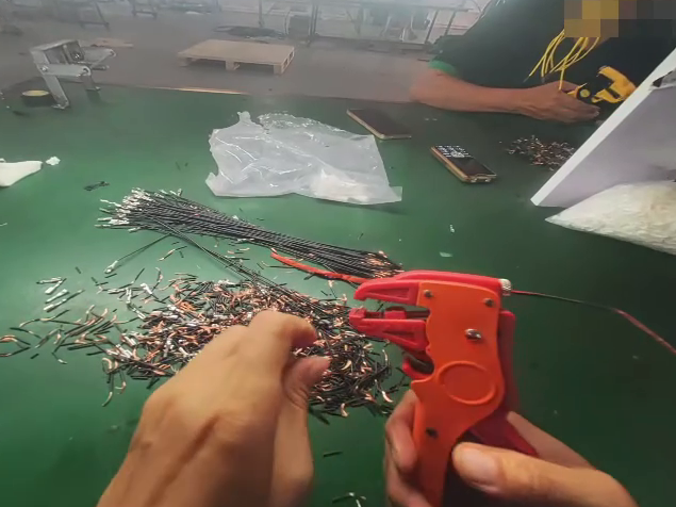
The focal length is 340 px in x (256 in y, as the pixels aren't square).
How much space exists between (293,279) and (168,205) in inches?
7.79

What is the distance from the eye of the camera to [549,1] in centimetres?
54.3

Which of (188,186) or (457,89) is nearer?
(188,186)

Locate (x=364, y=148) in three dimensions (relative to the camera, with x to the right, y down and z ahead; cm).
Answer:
(4.4, -23.2, 53.9)

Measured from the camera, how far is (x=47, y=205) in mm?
355

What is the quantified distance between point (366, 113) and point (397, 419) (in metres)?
0.75

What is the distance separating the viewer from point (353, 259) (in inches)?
14.26

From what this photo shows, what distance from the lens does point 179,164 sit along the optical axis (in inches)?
18.10

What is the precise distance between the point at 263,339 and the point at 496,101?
2.611 feet

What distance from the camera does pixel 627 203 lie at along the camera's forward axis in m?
0.42

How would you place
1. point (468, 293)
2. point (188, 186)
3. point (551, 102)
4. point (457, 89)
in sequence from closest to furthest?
1. point (468, 293)
2. point (188, 186)
3. point (551, 102)
4. point (457, 89)

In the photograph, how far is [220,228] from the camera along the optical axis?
1.201ft

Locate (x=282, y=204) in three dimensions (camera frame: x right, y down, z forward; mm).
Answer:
(-72, -85, 425)

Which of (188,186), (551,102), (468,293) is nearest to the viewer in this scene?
(468,293)

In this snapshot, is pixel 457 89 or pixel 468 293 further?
pixel 457 89

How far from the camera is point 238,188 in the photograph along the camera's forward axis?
407 millimetres

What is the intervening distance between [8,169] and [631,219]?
0.77 metres

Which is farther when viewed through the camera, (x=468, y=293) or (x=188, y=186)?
(x=188, y=186)

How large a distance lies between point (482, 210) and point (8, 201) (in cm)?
59.9

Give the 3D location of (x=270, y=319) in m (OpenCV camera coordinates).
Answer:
(-0.028, 0.035, 0.141)

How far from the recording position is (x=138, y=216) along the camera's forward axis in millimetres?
360

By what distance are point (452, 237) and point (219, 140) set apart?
13.95 inches

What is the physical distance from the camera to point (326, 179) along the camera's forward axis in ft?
1.36
